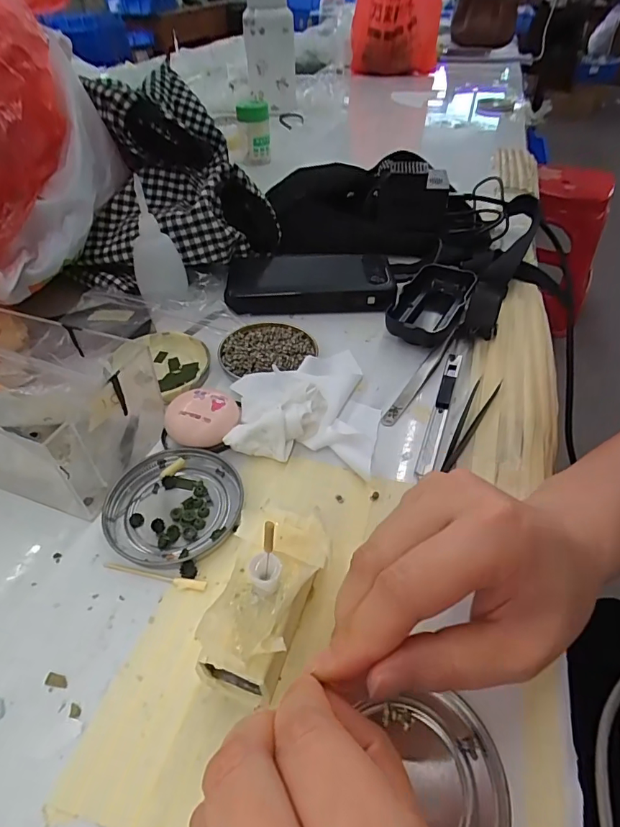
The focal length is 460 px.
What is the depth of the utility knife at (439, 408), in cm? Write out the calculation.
Opposite edges: (457, 355), (422, 477)
True span across the view: about 9.2 cm
Span in pixels = sqrt((457 - 422)^2 + (477 - 355)^2) = 127 px
Depth = focal length * true span / span in pixels = 460 * 9.2 / 127 = 33.3 cm
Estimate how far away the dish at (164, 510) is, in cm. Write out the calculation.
Opposite edges: (101, 510), (242, 510)
True span across the view: about 8.4 cm
Span in pixels = 242 - 101 = 141 px
Depth = focal length * true span / span in pixels = 460 * 8.4 / 141 = 27.4 cm
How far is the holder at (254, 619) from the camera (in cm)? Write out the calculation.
Opposite edges: (294, 514), (225, 690)
True span across the view: about 9.0 cm
Span in pixels = sqrt((294 - 225)^2 + (690 - 514)^2) = 189 px
Depth = focal length * true span / span in pixels = 460 * 9.0 / 189 = 21.9 cm
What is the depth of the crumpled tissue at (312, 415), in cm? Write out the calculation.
Opposite edges: (223, 437), (376, 437)
True span across the view: about 11.0 cm
Span in pixels = 376 - 223 = 153 px
Depth = focal length * true span / span in pixels = 460 * 11.0 / 153 = 33.1 cm
